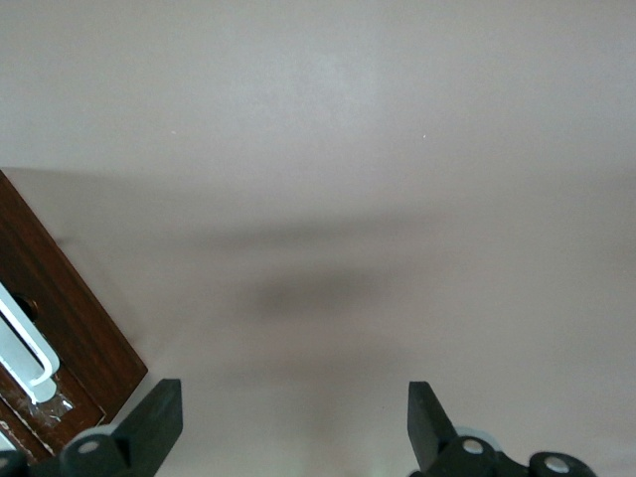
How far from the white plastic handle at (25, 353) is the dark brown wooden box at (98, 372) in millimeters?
157 millimeters.
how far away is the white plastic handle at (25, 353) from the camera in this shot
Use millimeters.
369 millimeters.
